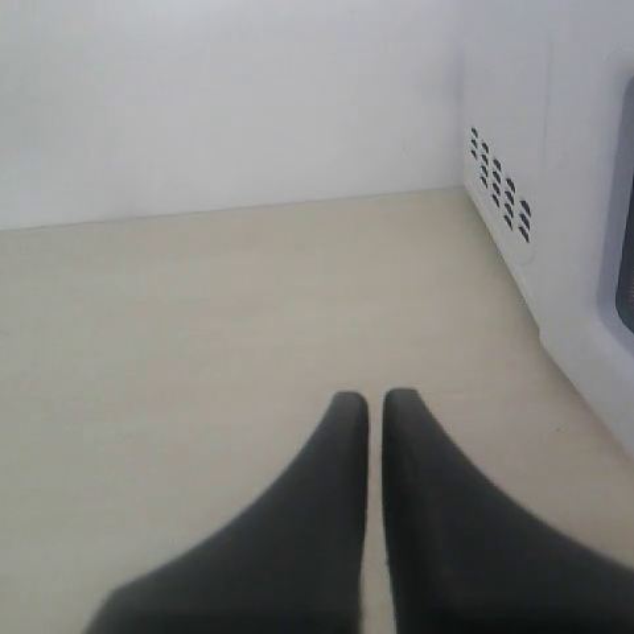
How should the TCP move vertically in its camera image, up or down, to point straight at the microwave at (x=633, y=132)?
up
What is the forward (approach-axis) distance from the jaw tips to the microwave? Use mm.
208
